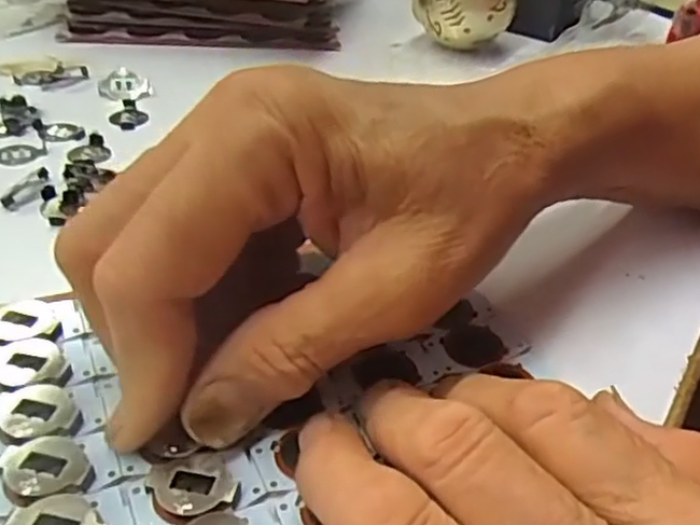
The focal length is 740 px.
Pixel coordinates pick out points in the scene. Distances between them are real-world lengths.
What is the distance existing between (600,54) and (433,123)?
0.095m

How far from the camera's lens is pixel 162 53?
402 millimetres

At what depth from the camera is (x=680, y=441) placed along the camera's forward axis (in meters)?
0.174

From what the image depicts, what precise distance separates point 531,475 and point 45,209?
8.11 inches

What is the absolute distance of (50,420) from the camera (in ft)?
0.620

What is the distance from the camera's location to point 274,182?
163 millimetres

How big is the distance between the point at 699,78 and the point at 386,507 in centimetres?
18.3

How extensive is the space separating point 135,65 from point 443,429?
0.296 metres

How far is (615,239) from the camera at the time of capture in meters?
0.276

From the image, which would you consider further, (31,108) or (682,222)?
(31,108)

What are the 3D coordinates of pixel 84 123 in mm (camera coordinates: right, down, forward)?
(-113, -59, 326)

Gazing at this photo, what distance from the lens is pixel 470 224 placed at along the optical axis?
0.575ft

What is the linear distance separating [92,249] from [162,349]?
0.099ft

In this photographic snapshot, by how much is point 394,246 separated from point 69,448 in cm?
9.4

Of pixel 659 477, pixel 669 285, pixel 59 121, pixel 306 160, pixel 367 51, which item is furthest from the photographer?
pixel 367 51

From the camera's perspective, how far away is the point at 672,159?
0.230m

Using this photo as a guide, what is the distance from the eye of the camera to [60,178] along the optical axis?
28.7 cm

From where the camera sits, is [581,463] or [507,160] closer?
[581,463]

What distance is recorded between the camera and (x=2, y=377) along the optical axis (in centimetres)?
20.1

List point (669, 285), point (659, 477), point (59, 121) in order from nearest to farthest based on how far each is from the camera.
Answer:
point (659, 477) < point (669, 285) < point (59, 121)

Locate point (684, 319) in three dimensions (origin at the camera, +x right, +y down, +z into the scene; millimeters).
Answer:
(115, 20, 244)

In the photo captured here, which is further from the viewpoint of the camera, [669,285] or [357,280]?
[669,285]

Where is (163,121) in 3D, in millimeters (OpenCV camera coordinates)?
(-83, -63, 340)
